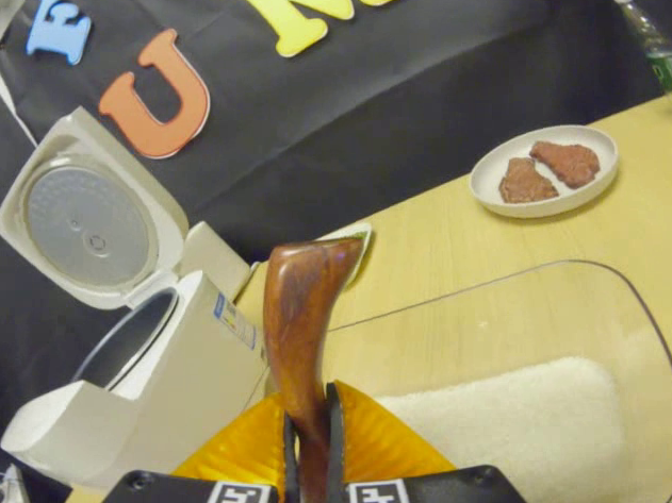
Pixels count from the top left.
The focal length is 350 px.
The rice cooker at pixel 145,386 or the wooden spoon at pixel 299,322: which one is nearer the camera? Should be the wooden spoon.
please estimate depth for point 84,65 60.1 cm, roughly.
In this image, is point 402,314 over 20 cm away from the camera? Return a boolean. True
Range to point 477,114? It's 54.1 cm away.
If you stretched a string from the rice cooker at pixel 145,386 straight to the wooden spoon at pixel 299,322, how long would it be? Roughly 17.3 cm.
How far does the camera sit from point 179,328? Looks like 26.2 cm.
